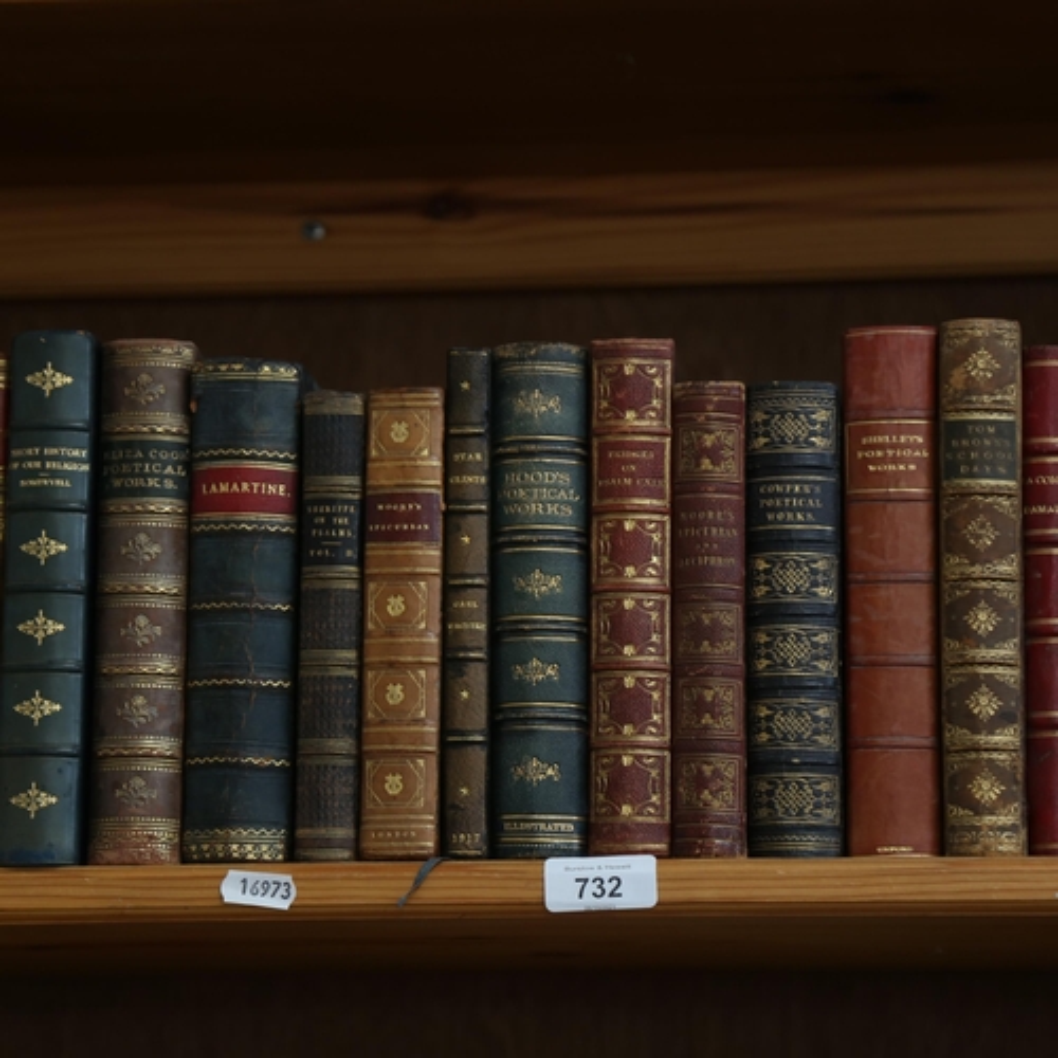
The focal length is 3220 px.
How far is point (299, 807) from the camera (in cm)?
111.0
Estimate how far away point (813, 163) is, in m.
1.275
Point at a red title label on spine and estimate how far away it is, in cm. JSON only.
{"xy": [244, 489], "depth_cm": 112.8}
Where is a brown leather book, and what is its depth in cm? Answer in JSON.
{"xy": [980, 587], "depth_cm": 110.3}
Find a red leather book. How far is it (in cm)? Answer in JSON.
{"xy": [891, 589], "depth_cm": 111.1}
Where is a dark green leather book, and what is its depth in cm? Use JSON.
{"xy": [542, 597], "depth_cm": 111.3}
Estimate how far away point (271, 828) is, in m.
1.108
